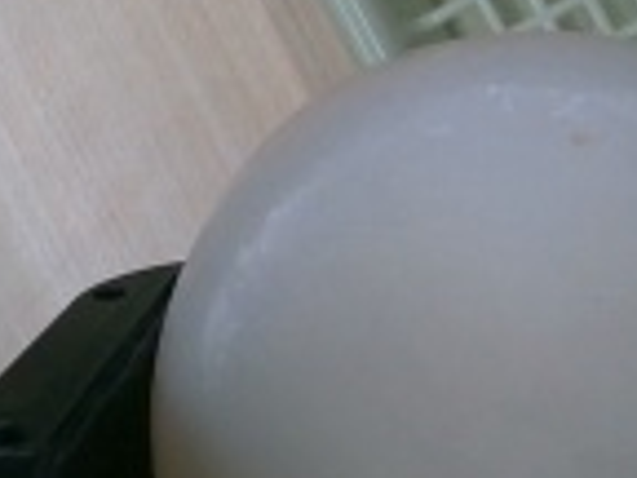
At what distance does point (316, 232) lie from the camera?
0.07 metres

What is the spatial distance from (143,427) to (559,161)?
42 mm

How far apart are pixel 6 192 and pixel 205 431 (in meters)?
0.14

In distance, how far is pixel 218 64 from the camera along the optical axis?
200 mm

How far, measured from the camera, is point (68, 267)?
0.21 metres

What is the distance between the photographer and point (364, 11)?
164mm

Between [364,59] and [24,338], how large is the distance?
0.10 meters

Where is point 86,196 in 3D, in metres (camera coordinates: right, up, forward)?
(-0.047, 0.009, 0.205)

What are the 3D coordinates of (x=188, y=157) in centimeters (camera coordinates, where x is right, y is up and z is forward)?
(-2.6, 1.7, 20.2)

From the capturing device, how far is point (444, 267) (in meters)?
0.07

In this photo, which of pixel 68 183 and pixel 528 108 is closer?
pixel 528 108

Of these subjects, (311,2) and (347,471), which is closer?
(347,471)

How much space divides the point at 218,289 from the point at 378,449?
0.02 m

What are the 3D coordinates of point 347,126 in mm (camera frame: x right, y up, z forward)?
(2, 9, 75)

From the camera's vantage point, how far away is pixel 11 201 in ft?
0.68

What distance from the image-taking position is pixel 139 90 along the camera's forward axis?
202 mm

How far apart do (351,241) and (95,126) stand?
142 millimetres

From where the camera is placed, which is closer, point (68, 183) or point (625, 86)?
point (625, 86)

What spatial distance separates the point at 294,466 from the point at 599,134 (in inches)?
1.34

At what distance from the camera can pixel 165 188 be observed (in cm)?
20.2

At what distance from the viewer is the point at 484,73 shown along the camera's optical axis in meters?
0.07
